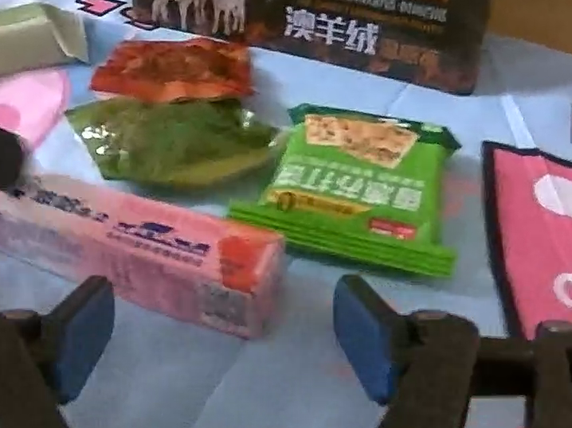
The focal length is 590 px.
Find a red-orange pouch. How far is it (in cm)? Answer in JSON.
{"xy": [174, 68], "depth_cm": 26.2}
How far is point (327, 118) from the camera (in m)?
0.21
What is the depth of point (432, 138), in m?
0.20
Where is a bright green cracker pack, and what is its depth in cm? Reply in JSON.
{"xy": [357, 187], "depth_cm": 18.1}
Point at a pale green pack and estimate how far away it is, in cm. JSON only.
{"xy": [10, 40], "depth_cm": 28.1}
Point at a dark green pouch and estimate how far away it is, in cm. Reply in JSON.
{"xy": [166, 139], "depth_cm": 21.4}
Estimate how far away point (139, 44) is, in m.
0.31
